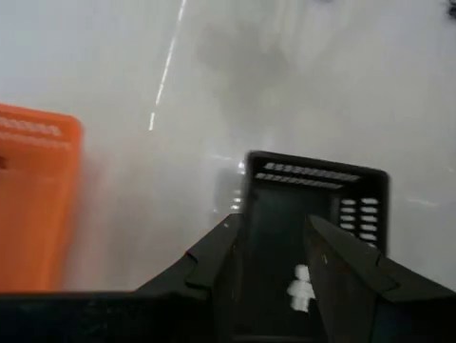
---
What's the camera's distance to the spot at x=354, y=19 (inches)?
11.9 inches
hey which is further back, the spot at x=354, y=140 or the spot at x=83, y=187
the spot at x=354, y=140
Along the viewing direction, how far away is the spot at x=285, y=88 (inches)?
11.0 inches
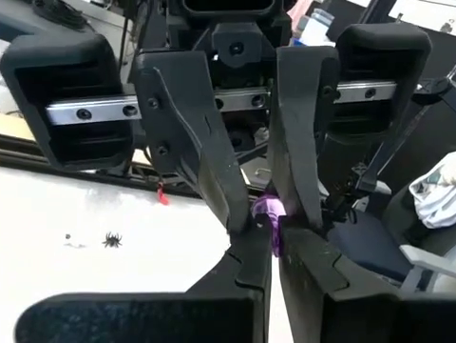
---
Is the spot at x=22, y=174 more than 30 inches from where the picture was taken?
no
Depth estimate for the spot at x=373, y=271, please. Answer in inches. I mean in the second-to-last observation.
2.5 inches
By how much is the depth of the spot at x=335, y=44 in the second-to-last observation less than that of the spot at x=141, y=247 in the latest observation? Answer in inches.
8.6 inches
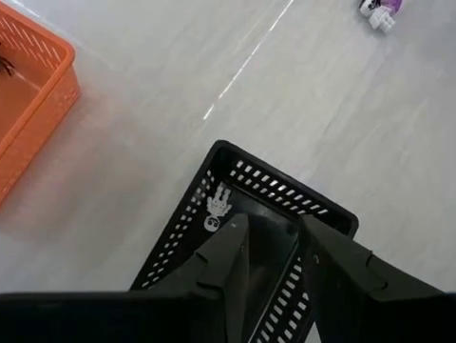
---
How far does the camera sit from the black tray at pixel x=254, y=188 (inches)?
9.6 inches
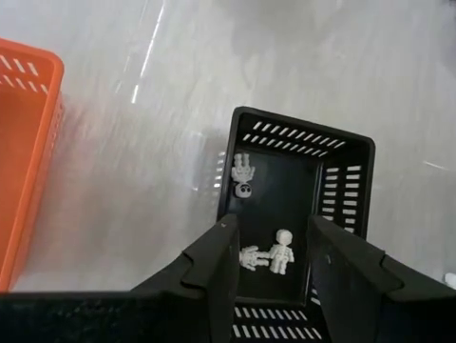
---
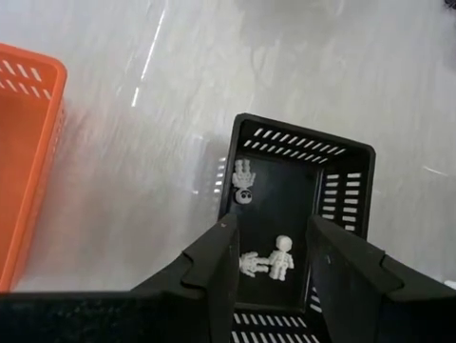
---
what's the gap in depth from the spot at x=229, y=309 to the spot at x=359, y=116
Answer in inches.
8.2 inches
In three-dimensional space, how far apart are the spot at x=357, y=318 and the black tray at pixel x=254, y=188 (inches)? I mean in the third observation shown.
7.3 inches
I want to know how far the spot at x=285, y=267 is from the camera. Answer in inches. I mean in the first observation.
9.9 inches
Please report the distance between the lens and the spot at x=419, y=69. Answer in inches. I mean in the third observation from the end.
11.1 inches
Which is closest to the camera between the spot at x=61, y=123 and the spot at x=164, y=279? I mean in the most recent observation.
the spot at x=164, y=279
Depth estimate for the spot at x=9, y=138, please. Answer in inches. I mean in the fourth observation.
8.6 inches
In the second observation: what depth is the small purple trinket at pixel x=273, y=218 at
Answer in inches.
4.1 inches
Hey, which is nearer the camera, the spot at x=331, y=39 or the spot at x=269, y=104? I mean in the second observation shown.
the spot at x=269, y=104
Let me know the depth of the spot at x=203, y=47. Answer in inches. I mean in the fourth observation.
10.2 inches
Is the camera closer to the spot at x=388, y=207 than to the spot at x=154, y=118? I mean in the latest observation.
no
